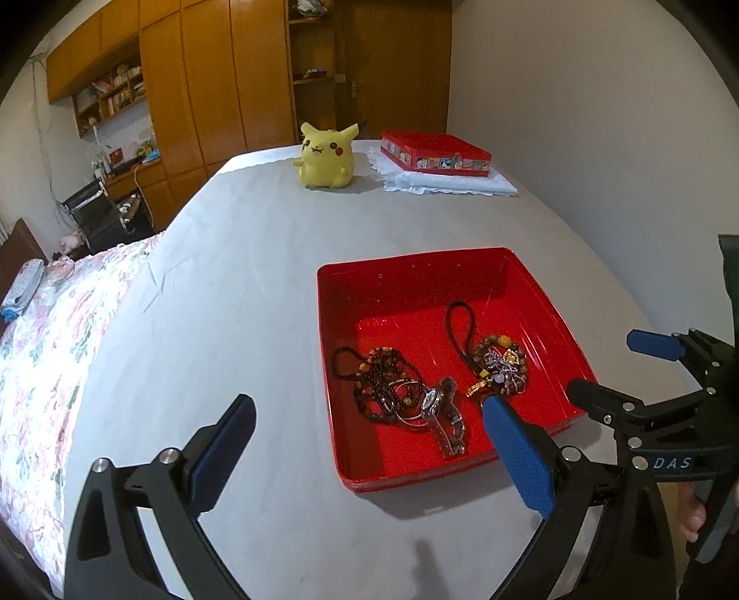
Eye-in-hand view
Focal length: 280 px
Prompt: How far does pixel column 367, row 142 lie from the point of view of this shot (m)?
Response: I'd say 0.920 m.

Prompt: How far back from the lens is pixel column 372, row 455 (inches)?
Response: 9.3 in from the camera.

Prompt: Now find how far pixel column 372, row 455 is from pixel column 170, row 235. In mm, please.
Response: About 614 mm.

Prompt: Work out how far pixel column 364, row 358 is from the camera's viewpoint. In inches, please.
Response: I'd say 12.1 in.

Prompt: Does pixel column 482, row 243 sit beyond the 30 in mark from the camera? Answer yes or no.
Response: No

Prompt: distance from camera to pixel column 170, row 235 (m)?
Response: That's 0.509 m.

